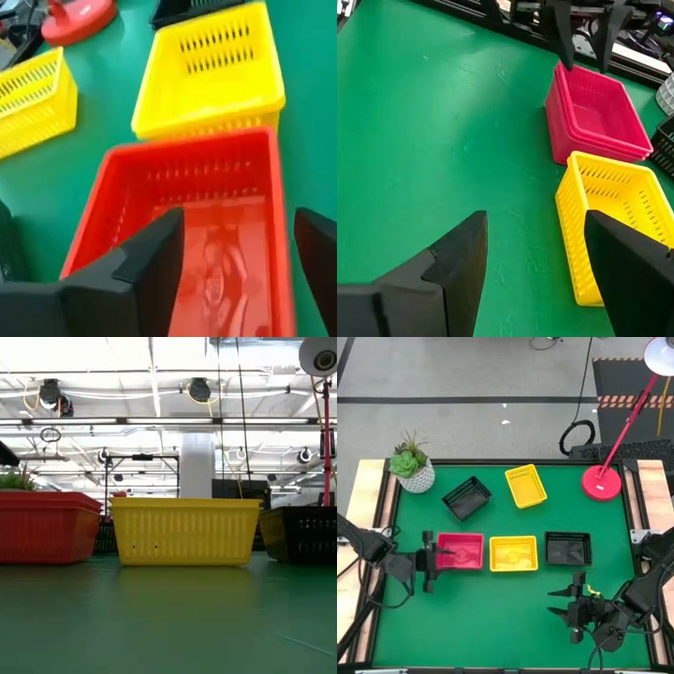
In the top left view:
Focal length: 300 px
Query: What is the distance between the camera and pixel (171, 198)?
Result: 24.3 centimetres.
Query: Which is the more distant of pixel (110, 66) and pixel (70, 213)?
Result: Pixel (110, 66).
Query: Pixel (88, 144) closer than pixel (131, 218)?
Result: No.
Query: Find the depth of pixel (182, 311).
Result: 20.1 centimetres.
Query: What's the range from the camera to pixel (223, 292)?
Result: 19.7 centimetres.
